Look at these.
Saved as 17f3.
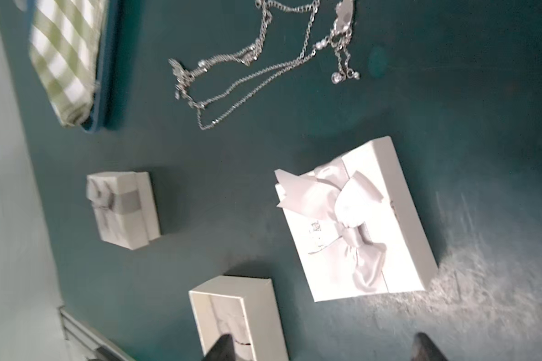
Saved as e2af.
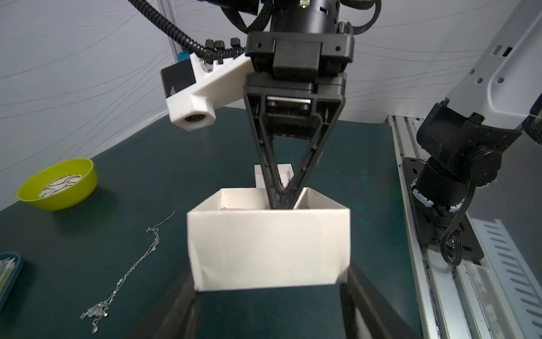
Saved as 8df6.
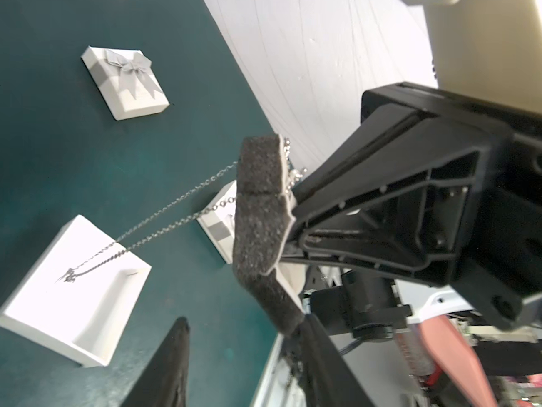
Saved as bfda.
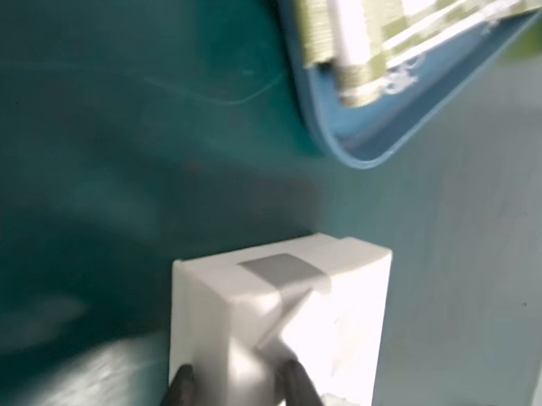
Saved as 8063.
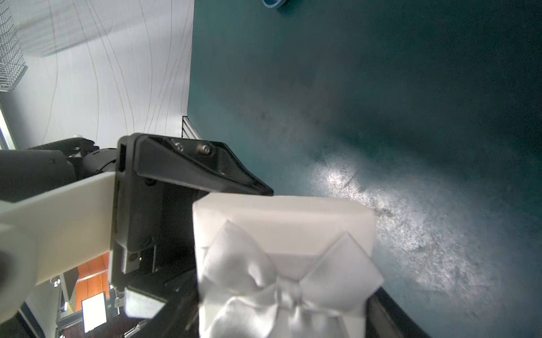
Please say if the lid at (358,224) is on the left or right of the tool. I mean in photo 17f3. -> right
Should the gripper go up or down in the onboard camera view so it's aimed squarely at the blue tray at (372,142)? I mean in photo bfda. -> up
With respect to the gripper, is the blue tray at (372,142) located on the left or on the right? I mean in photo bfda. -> right
